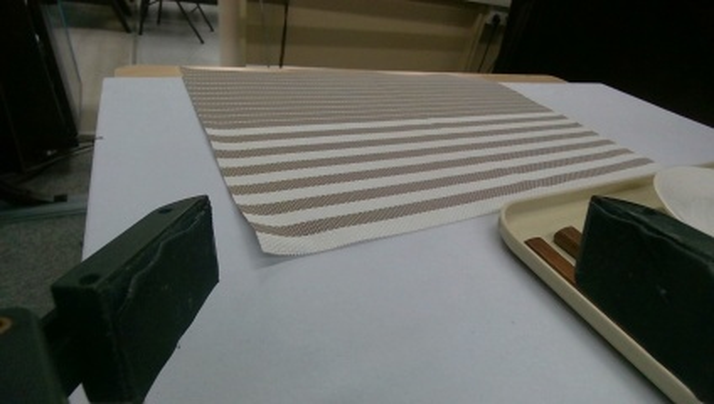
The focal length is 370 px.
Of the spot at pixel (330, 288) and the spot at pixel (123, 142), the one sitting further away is the spot at pixel (123, 142).
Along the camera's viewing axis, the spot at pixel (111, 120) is 278 millimetres out.
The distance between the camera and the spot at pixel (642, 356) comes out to 166 millimetres.
